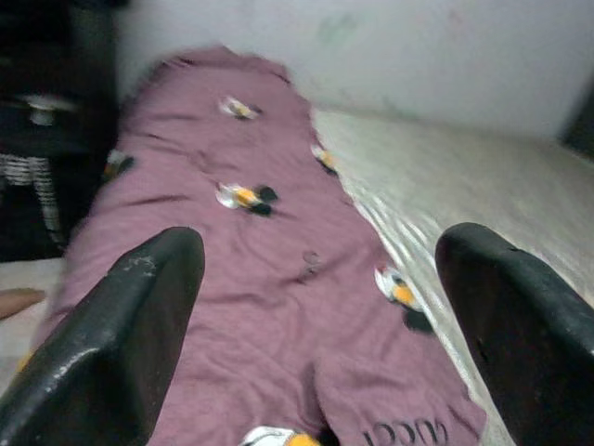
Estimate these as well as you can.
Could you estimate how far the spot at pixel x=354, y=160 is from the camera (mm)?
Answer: ~1057mm.
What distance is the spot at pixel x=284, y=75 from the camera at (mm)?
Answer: ~1284mm.
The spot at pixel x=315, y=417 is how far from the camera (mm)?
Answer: ~388mm.
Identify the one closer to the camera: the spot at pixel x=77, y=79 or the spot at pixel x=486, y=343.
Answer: The spot at pixel x=486, y=343.
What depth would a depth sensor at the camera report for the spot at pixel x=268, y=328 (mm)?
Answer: ~480mm.
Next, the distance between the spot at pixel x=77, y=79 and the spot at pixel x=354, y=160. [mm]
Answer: ~732mm.
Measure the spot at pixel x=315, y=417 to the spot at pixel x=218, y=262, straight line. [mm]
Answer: ~263mm.
